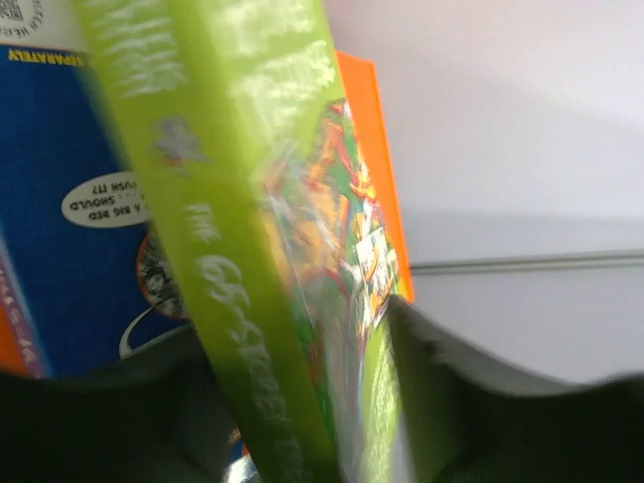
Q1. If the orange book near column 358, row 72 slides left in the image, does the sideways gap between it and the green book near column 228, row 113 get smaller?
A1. yes

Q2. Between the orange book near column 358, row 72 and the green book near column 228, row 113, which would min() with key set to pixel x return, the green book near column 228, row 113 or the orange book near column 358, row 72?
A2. the green book

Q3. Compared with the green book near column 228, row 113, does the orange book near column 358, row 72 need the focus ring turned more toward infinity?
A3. yes

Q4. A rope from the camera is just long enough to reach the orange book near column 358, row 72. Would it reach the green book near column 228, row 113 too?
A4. yes

